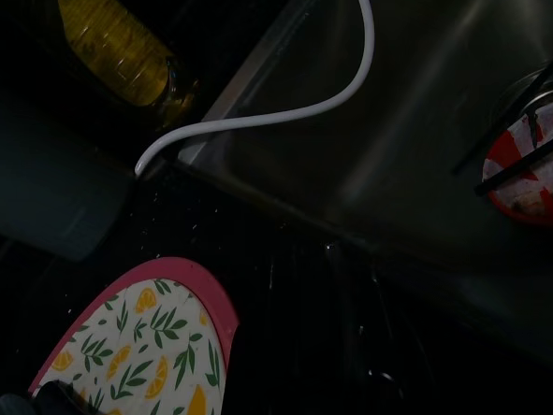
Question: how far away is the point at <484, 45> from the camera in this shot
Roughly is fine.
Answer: approximately 45cm

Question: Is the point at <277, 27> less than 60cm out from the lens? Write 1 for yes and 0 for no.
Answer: 1

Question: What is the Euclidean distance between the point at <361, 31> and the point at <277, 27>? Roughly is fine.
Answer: approximately 10cm

